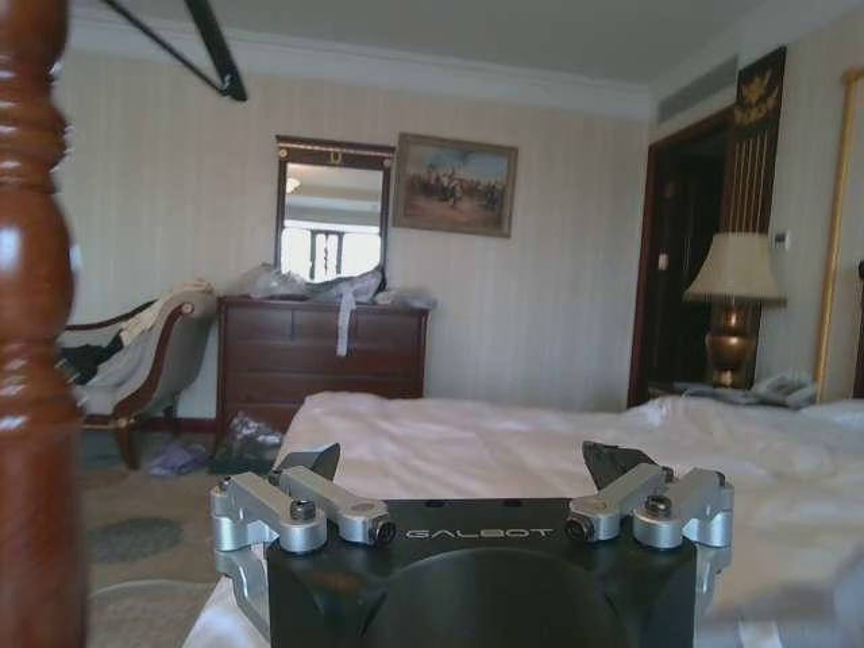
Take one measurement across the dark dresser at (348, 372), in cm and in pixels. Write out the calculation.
Real size: about 115.0 cm
Edge pixels: (219, 368), (423, 375)
Size in the image = sqrt((423 - 219)^2 + (375 - 368)^2) = 204 px
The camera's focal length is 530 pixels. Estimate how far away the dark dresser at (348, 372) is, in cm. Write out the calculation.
Depth = focal length * real size / size in the image = 530 * 115.0 / 204 = 298.8 cm
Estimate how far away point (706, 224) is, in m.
3.645
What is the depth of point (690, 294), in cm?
255.8
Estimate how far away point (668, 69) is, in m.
3.488
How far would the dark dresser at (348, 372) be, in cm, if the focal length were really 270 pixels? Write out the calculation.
Depth = focal length * real size / size in the image = 270 * 115.0 / 204 = 152.2 cm
